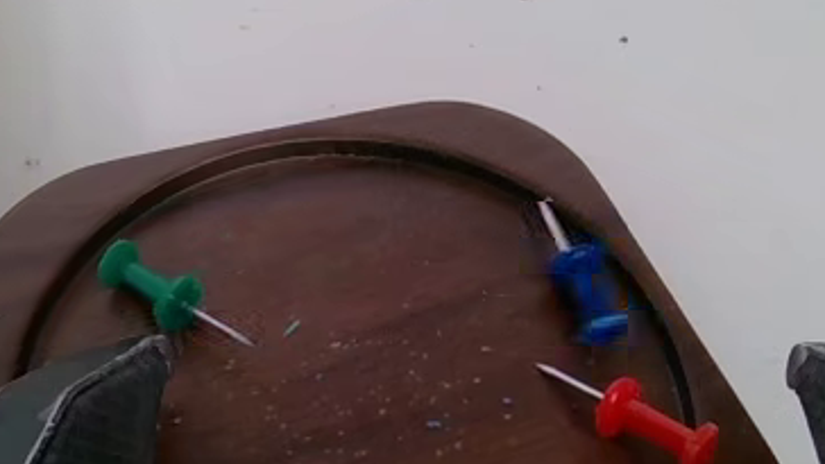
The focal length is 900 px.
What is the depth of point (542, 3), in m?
0.189
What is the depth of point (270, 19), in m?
0.178
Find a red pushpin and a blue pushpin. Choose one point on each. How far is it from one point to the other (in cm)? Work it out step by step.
Red pushpin: pixel (622, 410), depth ≈ 11.4 cm
Blue pushpin: pixel (576, 265), depth ≈ 12.8 cm
Offset across the image ≈ 1.9 cm
Depth offset = 12.8 - 11.4 = 1.4 cm
Straight-line distance = sqrt(offset across the image^2 + depth offset^2) = sqrt(1.9^2 + 1.4^2) = 2.4 cm
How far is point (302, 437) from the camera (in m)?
0.115
